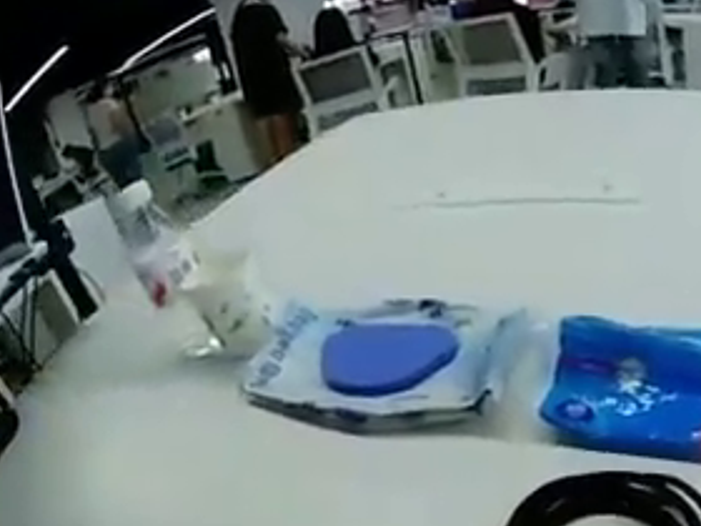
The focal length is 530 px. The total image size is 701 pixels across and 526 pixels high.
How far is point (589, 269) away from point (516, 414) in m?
0.175

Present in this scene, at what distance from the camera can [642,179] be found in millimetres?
541

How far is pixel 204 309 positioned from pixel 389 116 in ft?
2.950

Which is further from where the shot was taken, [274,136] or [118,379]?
[274,136]

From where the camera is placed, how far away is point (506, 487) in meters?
0.254

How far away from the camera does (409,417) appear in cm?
31.6

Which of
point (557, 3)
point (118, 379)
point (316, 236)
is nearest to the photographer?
point (118, 379)

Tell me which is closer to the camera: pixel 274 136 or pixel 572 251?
pixel 572 251

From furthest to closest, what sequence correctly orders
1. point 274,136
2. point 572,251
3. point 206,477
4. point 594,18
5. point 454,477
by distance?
1. point 274,136
2. point 594,18
3. point 572,251
4. point 206,477
5. point 454,477

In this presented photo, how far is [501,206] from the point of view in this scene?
571 mm

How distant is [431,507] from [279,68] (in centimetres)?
360.4

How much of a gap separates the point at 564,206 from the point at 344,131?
2.562 ft

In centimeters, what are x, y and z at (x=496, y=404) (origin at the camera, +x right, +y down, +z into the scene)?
(9.1, 8.8, 31.1)

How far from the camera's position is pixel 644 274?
37.8 centimetres

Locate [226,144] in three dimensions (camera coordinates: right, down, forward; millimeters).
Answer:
(-1132, -1080, 4548)

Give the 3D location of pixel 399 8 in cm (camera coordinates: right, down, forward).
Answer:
(21.7, -187.5, 355.4)

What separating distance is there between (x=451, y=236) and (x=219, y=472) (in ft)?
1.067

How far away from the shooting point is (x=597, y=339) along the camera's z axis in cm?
27.8

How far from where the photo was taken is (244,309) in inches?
17.77

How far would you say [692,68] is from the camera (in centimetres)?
246.0

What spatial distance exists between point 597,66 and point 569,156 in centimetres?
240.0

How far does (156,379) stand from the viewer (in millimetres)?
510

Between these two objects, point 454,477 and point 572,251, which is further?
point 572,251
